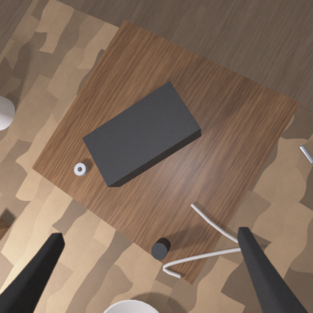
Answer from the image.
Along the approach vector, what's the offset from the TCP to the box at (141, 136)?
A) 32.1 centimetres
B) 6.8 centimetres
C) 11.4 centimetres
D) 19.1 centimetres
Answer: A
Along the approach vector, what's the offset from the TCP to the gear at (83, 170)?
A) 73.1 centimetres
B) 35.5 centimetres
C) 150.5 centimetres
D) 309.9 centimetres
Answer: B
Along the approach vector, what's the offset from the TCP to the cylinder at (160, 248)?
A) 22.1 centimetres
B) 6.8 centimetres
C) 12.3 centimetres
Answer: A
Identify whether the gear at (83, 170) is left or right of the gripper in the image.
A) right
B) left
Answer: B
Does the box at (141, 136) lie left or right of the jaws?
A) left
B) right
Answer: A
